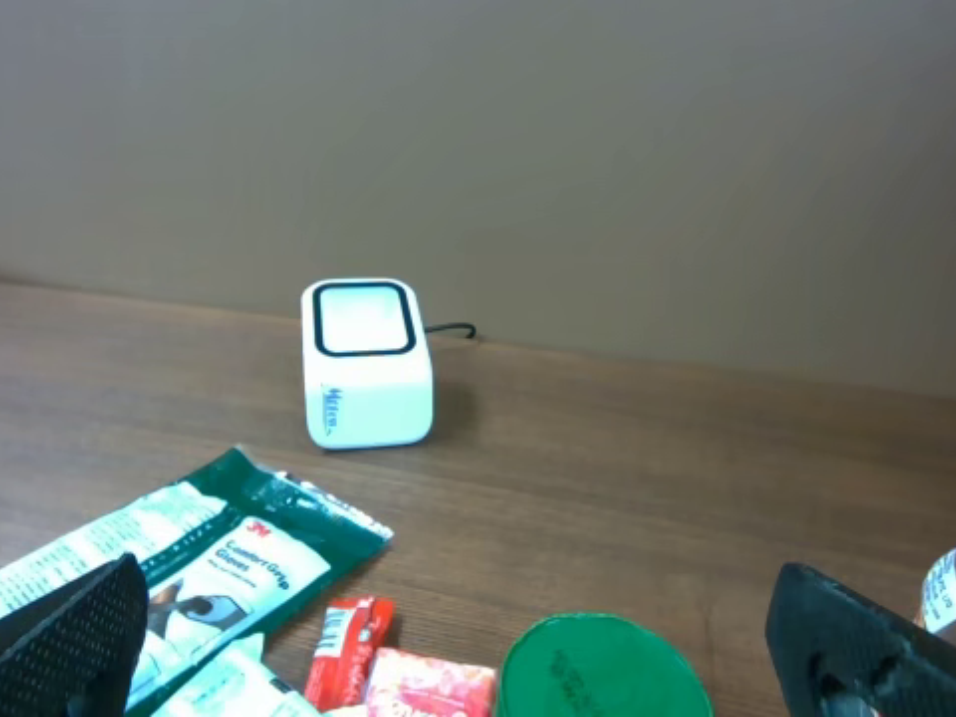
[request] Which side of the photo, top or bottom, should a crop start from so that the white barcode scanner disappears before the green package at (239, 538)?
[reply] Top.
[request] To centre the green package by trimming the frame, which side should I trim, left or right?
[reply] Right.
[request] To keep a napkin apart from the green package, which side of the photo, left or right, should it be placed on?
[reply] Right.
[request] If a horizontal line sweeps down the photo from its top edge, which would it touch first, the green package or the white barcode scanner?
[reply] The white barcode scanner.
